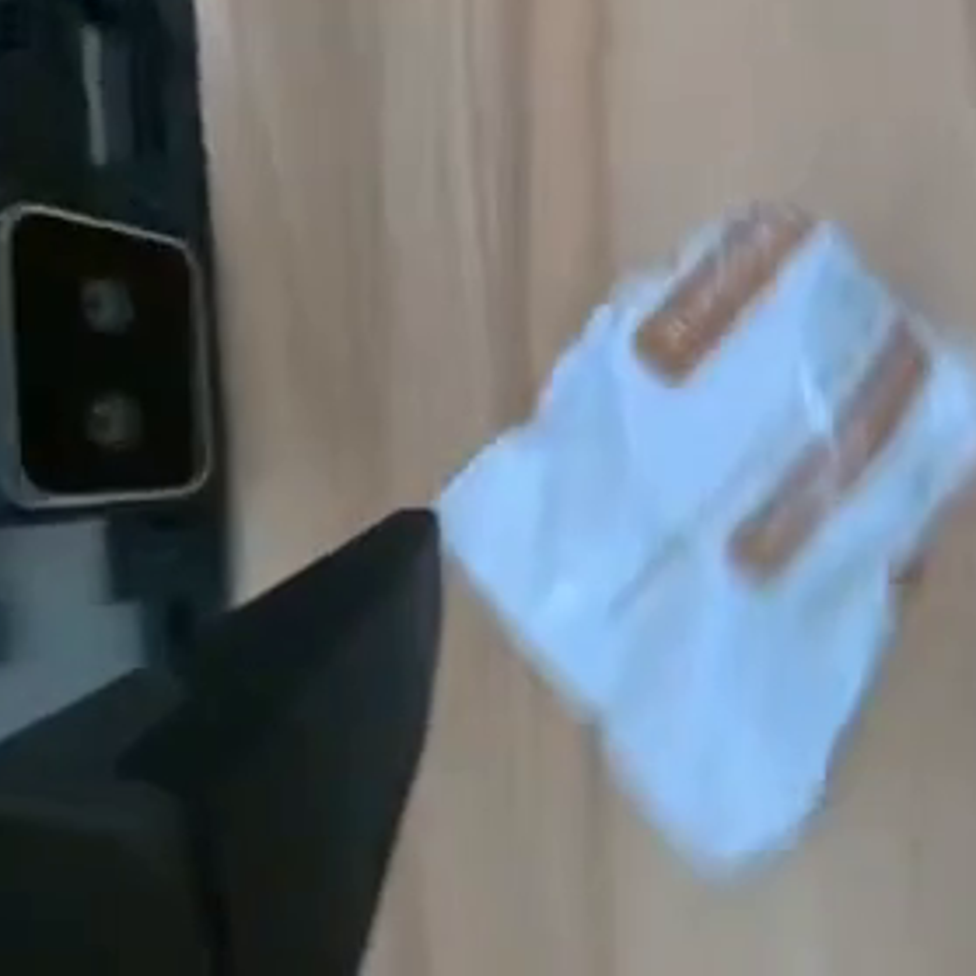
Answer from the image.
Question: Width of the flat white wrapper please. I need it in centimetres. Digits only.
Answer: 8.2

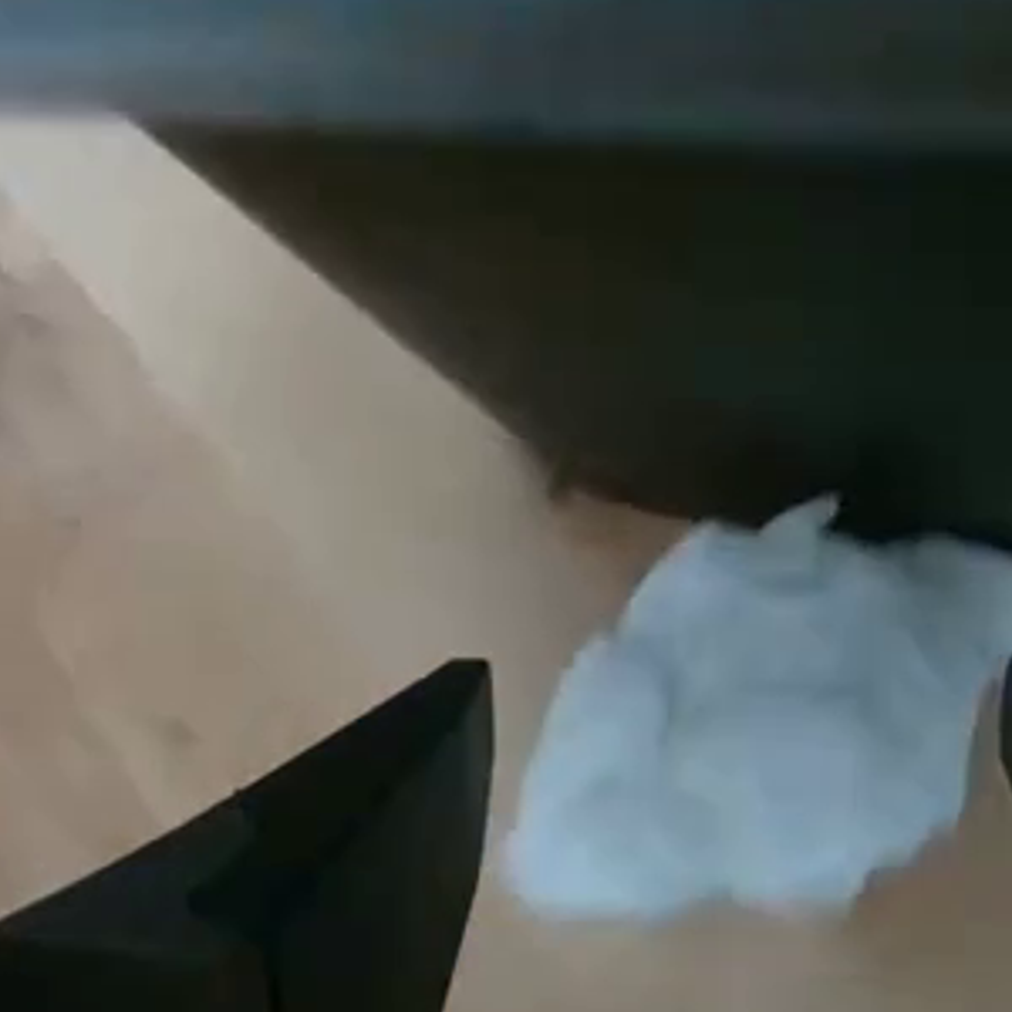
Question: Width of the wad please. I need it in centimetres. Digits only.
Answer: 5.0

